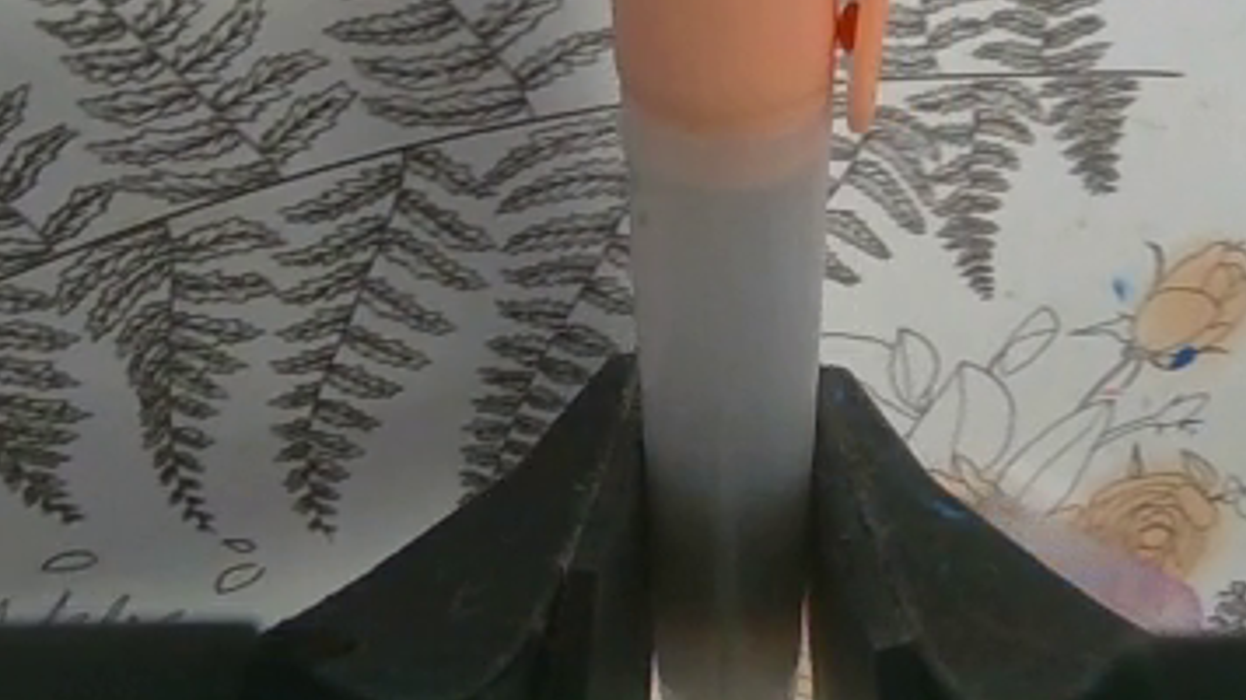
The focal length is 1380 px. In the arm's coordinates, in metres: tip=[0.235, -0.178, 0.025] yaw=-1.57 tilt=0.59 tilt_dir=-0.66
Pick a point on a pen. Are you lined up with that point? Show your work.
Pen: pixel (719, 393)
Where the gripper would land: (702, 359)
Offset right in the image ~ -0.016 m
Offset up in the image ~ 0.025 m, after correcting for the viewing angle (in raw pixels, the point is below the landing spot)
Image right, in the arm's axes = (cos(yaw), sin(yaw)) = (cos(-1.57), sin(-1.57)) = (0.001, -1.000)
Image up, in the arm's axes = (-sin(yaw), cos(yaw)) = (1.000, 0.001)
Move = offset right * image right + offset up * image up = -0.016 * (0.001, -1.000) + 0.025 * (1.000, 0.001) = (0.025, 0.016) m
Goal = tip + move = (0.235, -0.178) + (0.025, 0.016) = (0.260, -0.162) m
Length of the move = sqrt(0.025**2 + 0.016**2) = 0.030 m
Lined up (within 0.02 m)? 0.030 >= 0.02, so no
